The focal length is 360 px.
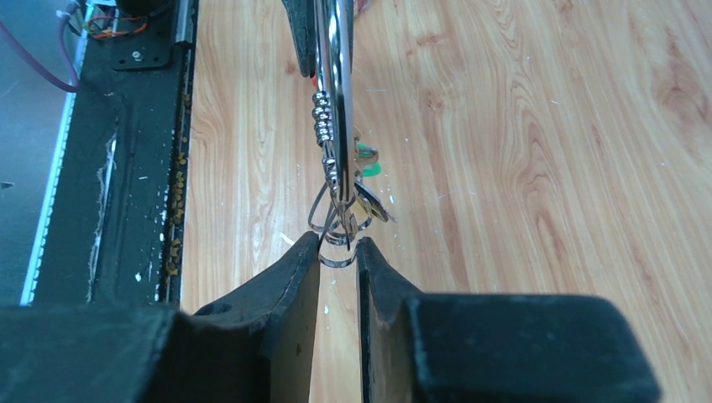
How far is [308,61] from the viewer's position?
0.114 metres

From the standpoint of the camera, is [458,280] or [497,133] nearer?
[458,280]

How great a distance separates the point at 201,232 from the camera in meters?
0.360

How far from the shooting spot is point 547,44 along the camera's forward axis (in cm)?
43.0

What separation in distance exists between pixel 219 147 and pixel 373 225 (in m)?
0.188

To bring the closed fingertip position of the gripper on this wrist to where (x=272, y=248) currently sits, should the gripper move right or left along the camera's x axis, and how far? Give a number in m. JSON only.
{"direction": "left", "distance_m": 0.072}

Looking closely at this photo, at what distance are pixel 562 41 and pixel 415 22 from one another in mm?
179

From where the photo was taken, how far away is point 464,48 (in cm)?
43.0

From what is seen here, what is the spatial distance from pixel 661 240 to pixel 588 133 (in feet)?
0.416

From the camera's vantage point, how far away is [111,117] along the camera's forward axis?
0.403 metres

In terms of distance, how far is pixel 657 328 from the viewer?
1.057 feet

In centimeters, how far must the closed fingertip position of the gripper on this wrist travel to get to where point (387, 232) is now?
21.1

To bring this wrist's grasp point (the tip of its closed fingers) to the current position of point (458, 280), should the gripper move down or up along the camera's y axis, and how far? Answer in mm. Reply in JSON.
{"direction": "down", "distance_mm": 59}

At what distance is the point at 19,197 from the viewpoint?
373 millimetres

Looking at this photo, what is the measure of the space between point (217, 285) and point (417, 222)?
20.3 cm

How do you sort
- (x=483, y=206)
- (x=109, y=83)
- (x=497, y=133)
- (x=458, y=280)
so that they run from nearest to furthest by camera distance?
(x=458, y=280) → (x=483, y=206) → (x=497, y=133) → (x=109, y=83)

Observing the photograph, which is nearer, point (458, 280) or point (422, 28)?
point (458, 280)

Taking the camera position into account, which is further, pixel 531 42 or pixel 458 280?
pixel 531 42

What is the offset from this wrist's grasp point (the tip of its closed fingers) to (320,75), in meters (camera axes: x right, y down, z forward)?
(-0.004, -0.058, -0.033)

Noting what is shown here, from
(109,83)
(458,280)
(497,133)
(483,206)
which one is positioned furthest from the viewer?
(109,83)

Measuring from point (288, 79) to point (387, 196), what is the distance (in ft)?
0.599

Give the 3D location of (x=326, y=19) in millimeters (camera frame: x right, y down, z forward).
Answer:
(-8, -53, 105)

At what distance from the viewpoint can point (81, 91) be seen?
41.5cm

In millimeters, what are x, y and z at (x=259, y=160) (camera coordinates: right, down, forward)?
(-100, -41, 385)

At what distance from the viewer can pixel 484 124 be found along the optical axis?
39.4cm

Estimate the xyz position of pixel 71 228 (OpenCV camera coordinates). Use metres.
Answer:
(-0.283, 0.030, 0.360)

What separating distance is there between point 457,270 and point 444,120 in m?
0.165
